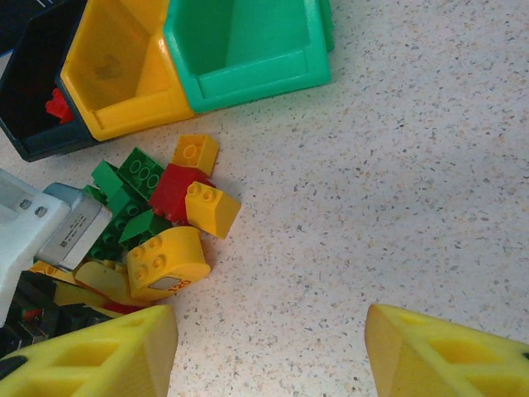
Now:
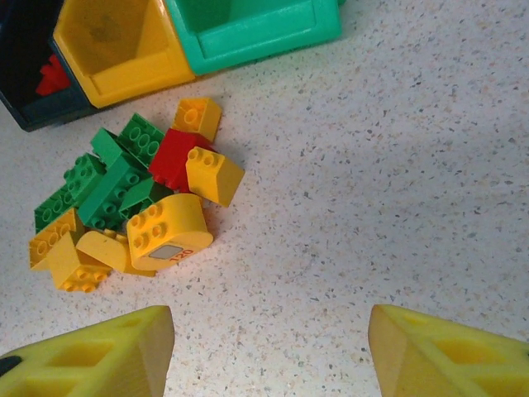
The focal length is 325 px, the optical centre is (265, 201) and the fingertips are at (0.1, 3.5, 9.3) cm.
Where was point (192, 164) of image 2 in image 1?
[191, 198]
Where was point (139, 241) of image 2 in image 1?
[139, 273]
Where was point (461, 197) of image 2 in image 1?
[443, 232]
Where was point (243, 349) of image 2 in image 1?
[239, 379]
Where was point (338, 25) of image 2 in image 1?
[328, 71]
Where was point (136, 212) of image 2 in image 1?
[136, 243]
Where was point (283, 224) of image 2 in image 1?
[278, 256]
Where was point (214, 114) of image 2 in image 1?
[212, 150]
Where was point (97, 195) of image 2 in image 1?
[97, 226]
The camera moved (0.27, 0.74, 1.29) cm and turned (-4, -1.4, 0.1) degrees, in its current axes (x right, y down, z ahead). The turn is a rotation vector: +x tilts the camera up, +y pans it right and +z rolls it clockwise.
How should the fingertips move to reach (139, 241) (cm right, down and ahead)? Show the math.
Same point in image 1: (139, 273)
Lens distortion: small
With the camera's turn undone = (139, 273) rotated by (4, 1.4, -0.1) degrees = (150, 249)
Shift in x = 150 − 139 = 11 px
Pixels from centre = 150 − 265 = -115 px
Depth = (focal length × move right − pixels from centre × move ahead) / shift = (325 × 0.27 − (-115) × 1.29) / 11 = (87.75 − (-148.35)) / 11 = 236.1 / 11 = 21.5 cm
Right of the camera = (x − centre x) × depth / focal length = (139 − 265) × 21.5 / 325 = -8.3 cm
Down from the camera = (y − centre y) × depth / focal length = (241 − 201) × 21.5 / 325 = 2.6 cm
From the fingertips = (right, down, depth) − fingertips = (-8.3, 2.6, 21.5) − (0.1, 3.5, 9.3) = (-8.4, -0.9, 12.2) cm
Would closing now pinch that exact spot? no
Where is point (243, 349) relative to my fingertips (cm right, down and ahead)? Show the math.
Same point in image 1: (239, 379)
Lens distortion: small
With the camera's turn undone = (239, 379) rotated by (4, 1.4, -0.1) degrees = (248, 350)
Shift in x = 248 − 243 = 5 px, too small to triangulate
Estimated depth ≈ 20.8 cm
Right of the camera = (x − centre x) × depth / focal length = (243 − 265) × 20.8 / 325 = -1.4 cm
Down from the camera = (y − centre y) × depth / focal length = (349 − 201) × 20.8 / 325 = 9.5 cm
From the fingertips = (right, down, depth) − fingertips = (-1.4, 9.5, 20.8) − (0.1, 3.5, 9.3) = (-1.5, 6.0, 11.5) cm
Would closing now pinch that exact spot? no
